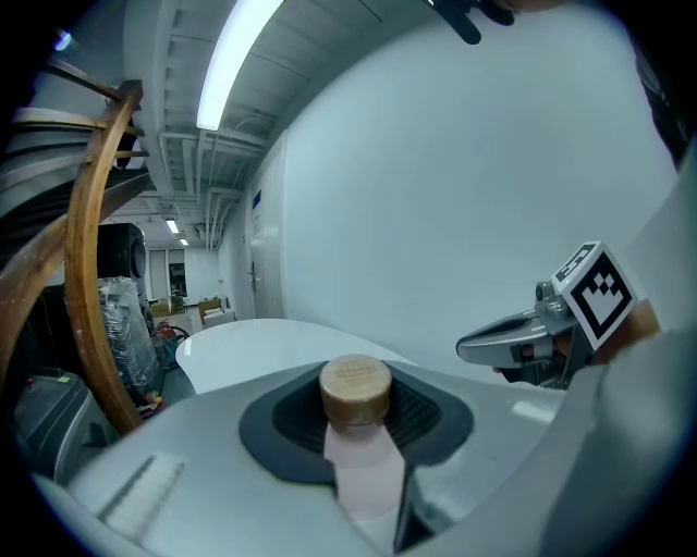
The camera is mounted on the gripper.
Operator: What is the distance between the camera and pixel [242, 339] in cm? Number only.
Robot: 57.8
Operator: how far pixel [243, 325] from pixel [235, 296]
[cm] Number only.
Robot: 226.9
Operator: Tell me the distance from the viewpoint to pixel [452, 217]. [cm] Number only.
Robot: 36.4
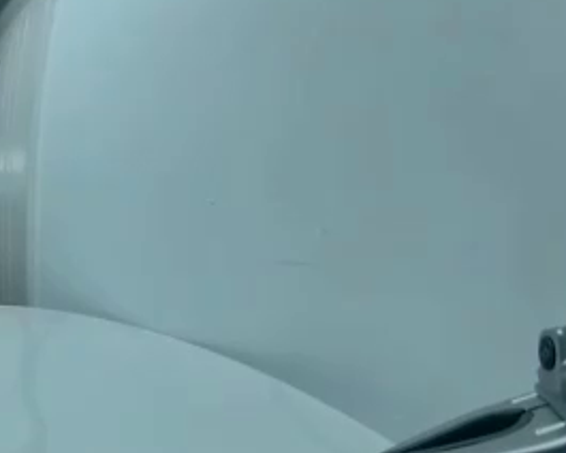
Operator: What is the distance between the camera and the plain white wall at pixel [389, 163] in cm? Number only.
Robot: 45.4
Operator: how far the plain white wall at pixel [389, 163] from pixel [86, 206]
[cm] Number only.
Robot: 63.7
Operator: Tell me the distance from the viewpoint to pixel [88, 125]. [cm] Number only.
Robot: 72.4
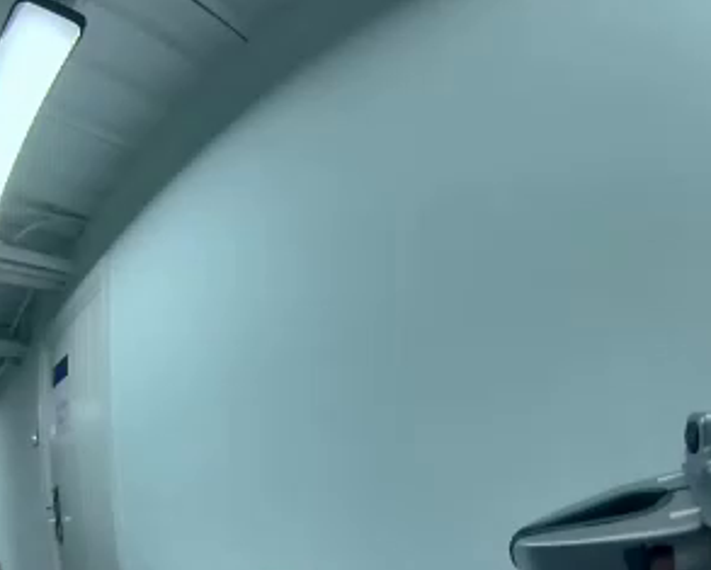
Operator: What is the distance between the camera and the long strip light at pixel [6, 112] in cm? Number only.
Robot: 78.5
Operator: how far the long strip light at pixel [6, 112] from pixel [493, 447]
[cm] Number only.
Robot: 143.8
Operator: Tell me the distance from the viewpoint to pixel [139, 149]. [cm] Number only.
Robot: 144.0
